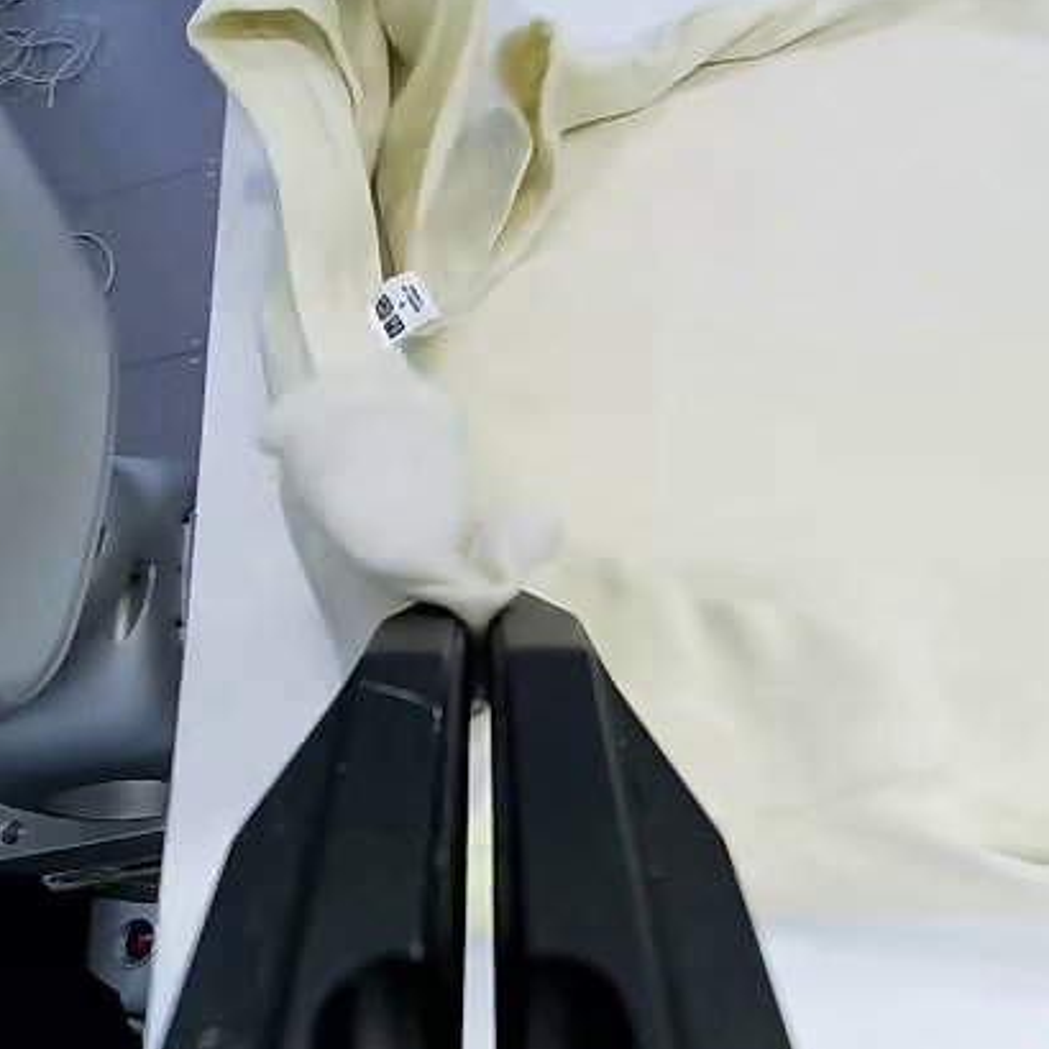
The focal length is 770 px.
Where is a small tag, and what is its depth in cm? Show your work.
Pixel: (405, 313)
Endpoints: (387, 280), (416, 337)
Size in the image = sqrt((416 - 387)^2 + (337 - 280)^2) = 64 px
True size ≈ 1.5 cm
Distance from the camera = focal length * true size / size in the image = 770 * 1.5 / 64 = 18.0 cm
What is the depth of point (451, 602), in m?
0.085
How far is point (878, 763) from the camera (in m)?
0.159
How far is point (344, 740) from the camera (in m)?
0.067
